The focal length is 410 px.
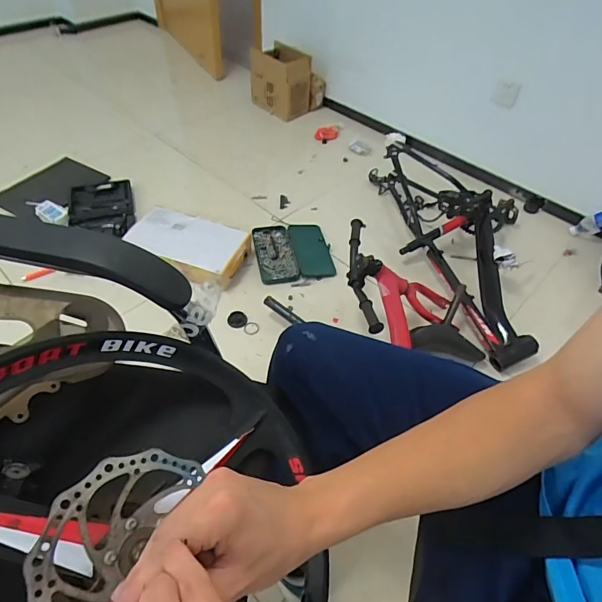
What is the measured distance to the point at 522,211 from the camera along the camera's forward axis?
5.167 ft

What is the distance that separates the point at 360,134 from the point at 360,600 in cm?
170.4

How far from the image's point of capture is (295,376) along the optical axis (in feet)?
1.749

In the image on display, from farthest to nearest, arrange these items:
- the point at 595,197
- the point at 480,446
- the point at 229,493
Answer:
the point at 595,197 → the point at 480,446 → the point at 229,493

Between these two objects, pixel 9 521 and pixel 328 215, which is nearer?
pixel 9 521

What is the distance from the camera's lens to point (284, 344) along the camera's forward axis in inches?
21.73

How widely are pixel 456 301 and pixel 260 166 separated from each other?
36.93 inches

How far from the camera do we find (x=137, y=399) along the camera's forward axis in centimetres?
54.5

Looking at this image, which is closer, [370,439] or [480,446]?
[480,446]

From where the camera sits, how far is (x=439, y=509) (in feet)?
1.045

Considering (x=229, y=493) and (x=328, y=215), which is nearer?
(x=229, y=493)

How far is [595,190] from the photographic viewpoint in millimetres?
1381

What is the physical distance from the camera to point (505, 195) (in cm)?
163.1

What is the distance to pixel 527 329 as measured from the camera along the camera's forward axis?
125.6 cm

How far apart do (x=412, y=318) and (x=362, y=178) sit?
685 mm

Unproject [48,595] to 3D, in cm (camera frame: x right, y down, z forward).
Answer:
(-17.4, 20.3, 27.9)

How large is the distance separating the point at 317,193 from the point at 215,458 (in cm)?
125.3

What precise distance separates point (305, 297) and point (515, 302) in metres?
0.660

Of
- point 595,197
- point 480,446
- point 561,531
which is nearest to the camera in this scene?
point 480,446

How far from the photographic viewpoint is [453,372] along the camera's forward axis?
0.531 m

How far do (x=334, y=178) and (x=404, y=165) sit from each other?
273 mm

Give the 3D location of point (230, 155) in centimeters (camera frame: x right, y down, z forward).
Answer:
(-27.5, -56.7, 157.4)

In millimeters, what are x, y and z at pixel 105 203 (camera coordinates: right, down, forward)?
(-682, -342, 1412)
